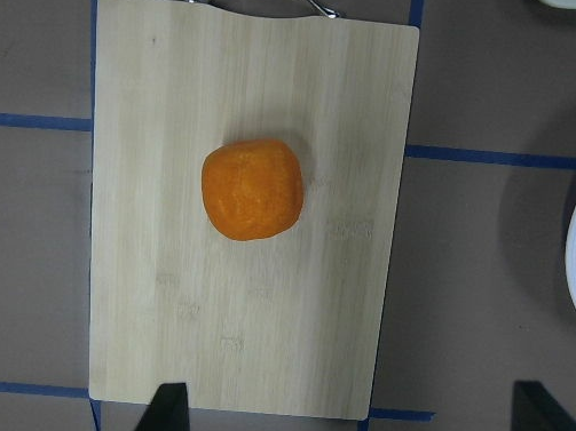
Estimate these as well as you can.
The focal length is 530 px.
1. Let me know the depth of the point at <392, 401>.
479 millimetres.
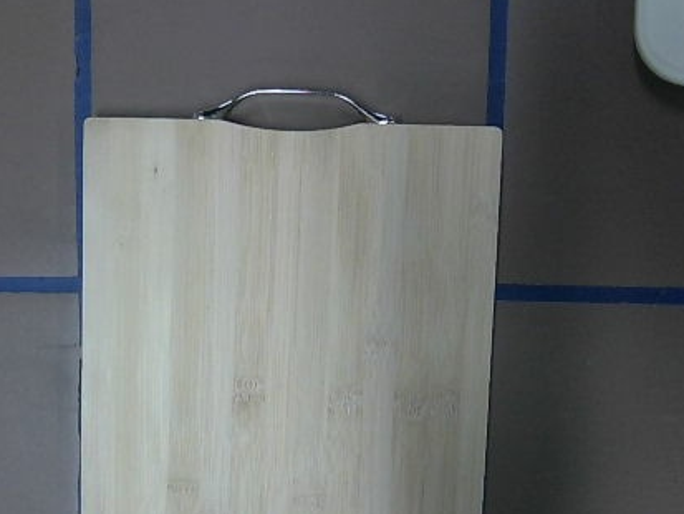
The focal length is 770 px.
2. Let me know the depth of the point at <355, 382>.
452 millimetres.
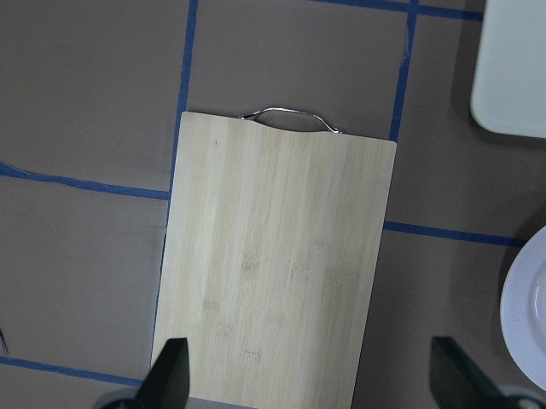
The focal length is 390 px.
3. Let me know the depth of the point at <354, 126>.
443 millimetres.
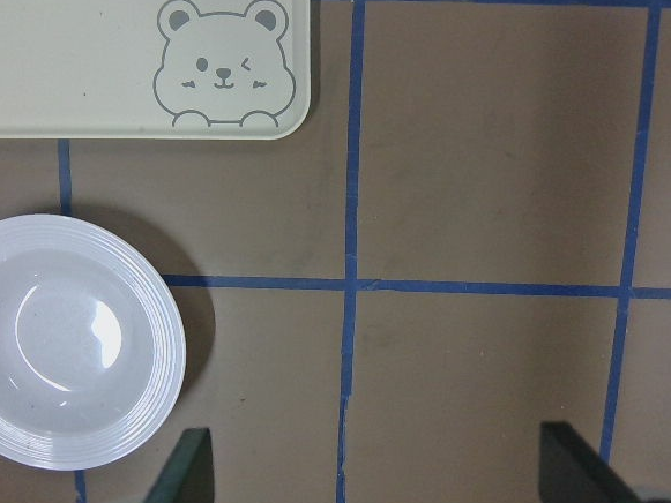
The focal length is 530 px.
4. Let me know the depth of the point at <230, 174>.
451 millimetres.
